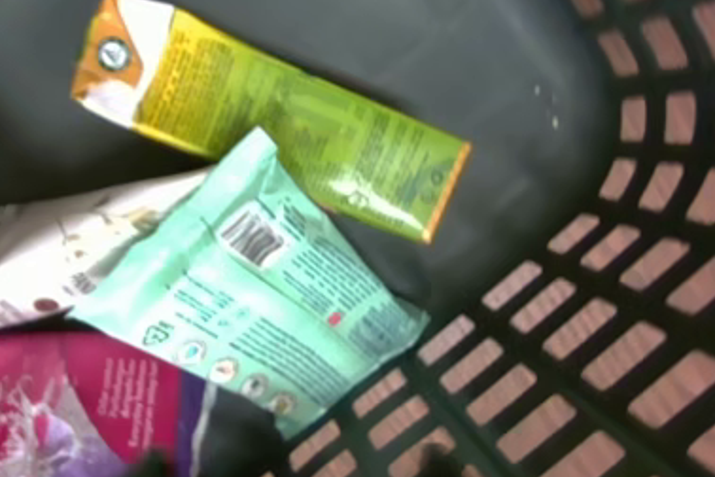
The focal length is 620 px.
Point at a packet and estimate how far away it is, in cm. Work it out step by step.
Location: (186, 86)
Edges: (88, 41), (450, 189)
Size in pixels = √((450 − 88)² + (189 − 41)²) = 391 px
Actual size ≈ 15.2 cm
Depth = focal length × actual size ÷ size in pixels = 620 × 15.2 ÷ 391 = 24.1 cm
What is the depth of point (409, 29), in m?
0.257
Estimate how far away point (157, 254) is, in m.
0.209
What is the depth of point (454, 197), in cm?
27.5
